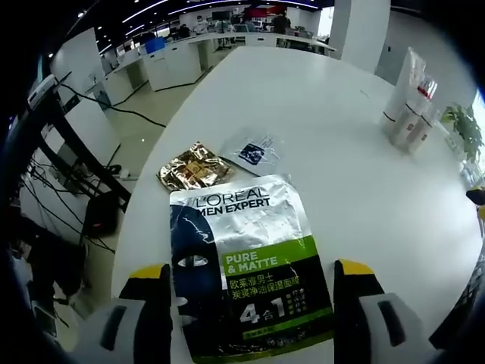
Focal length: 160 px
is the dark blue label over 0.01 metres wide Yes
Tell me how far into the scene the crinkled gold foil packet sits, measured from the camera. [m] 0.156 metres
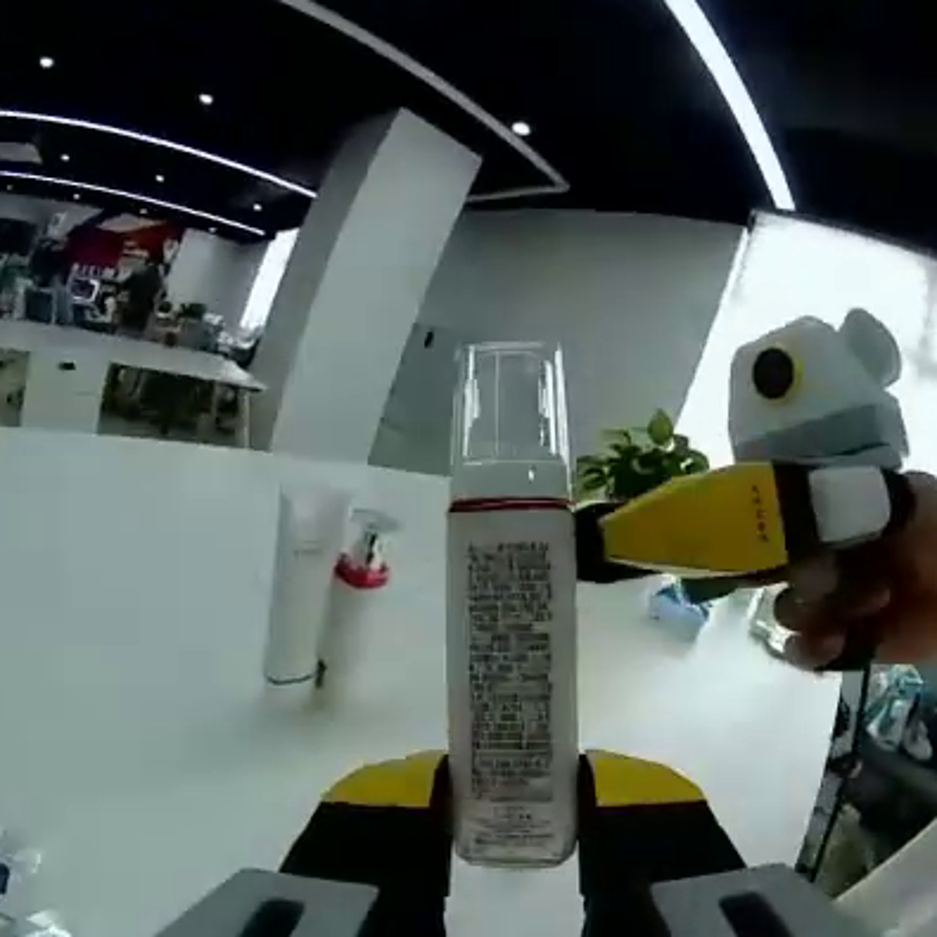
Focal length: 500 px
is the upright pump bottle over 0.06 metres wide No
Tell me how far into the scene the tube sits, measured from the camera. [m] 0.336 metres
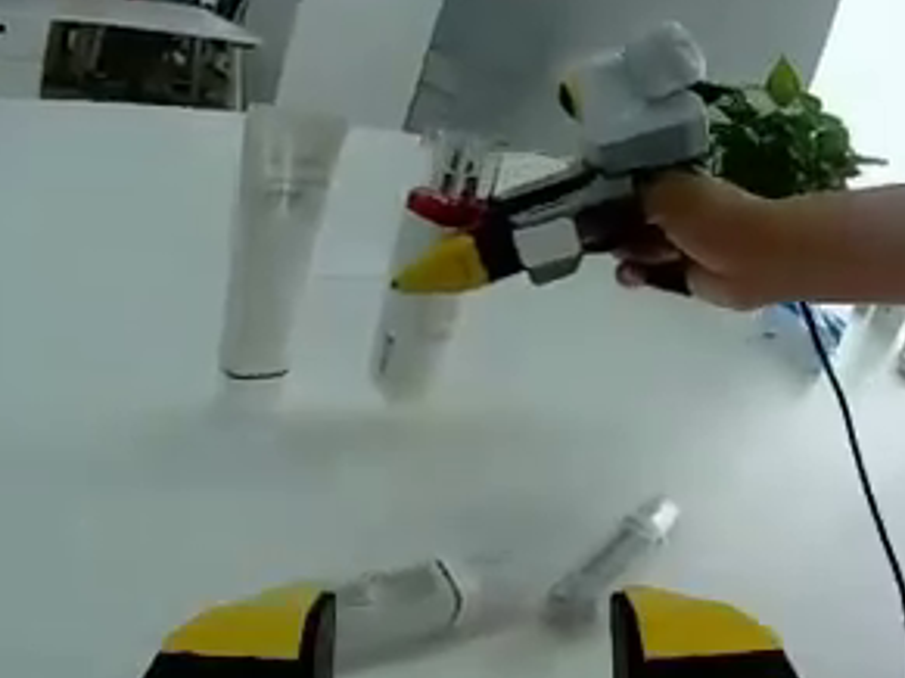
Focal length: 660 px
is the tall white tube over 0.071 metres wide No
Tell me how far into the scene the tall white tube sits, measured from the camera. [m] 0.339 metres
